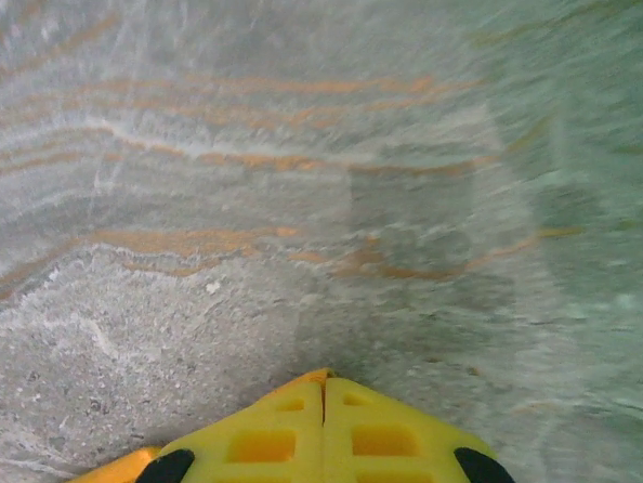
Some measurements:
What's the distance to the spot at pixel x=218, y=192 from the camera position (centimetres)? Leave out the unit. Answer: 10.8
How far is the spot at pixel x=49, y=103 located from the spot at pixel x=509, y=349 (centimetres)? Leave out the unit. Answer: 13.5
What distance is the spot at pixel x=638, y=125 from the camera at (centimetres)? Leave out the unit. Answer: 8.8
